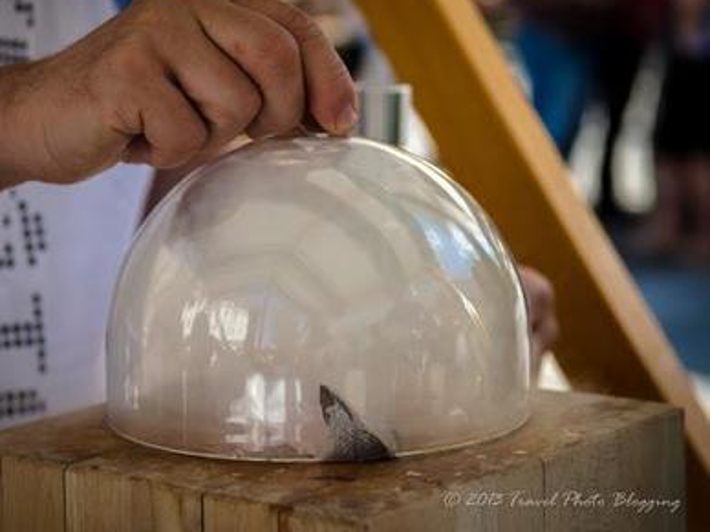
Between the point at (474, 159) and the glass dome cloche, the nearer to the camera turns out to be the glass dome cloche.
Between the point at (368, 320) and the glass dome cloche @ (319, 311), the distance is 2.5 centimetres.
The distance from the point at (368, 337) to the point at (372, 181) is 9.5 centimetres.
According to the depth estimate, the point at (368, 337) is 112.0 centimetres from the camera.
